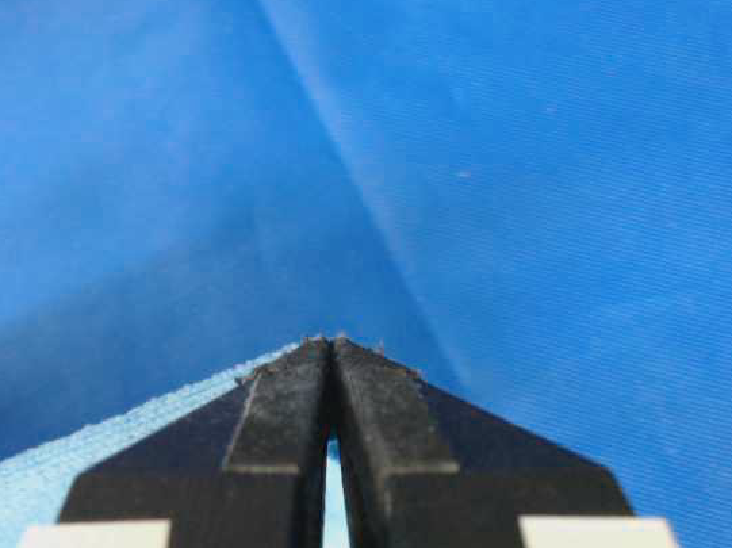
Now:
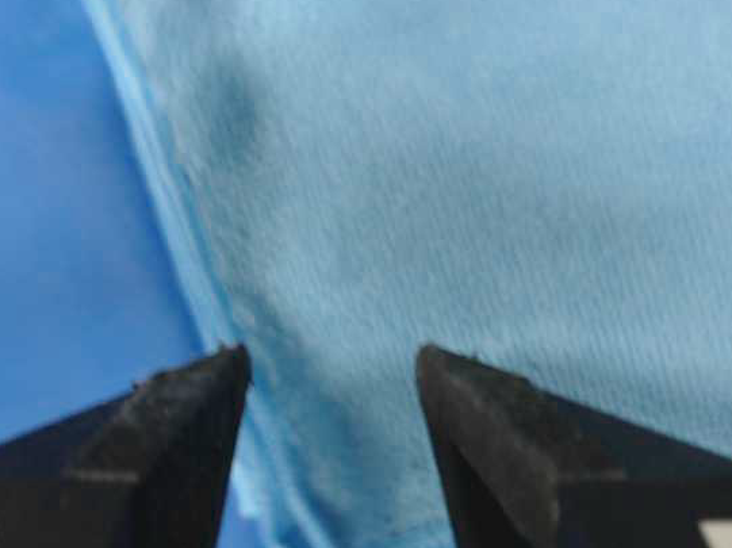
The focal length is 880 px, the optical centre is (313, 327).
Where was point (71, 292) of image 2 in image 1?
out of view
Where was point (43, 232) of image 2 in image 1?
out of view
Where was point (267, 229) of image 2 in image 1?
out of view
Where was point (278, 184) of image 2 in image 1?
out of view
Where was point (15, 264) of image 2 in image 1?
out of view
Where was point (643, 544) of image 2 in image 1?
on the gripper
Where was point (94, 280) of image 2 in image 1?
out of view
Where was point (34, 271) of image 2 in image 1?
out of view
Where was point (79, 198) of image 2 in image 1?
out of view
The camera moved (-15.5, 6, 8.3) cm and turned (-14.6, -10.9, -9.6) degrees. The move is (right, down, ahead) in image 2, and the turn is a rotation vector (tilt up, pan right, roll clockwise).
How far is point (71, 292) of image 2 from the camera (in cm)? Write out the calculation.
Same point in image 1: out of view, so can't triangulate
Depth by eye ≈ 20.7 cm
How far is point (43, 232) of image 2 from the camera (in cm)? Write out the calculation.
Same point in image 1: out of view, so can't triangulate
Depth by eye ≈ 20.8 cm
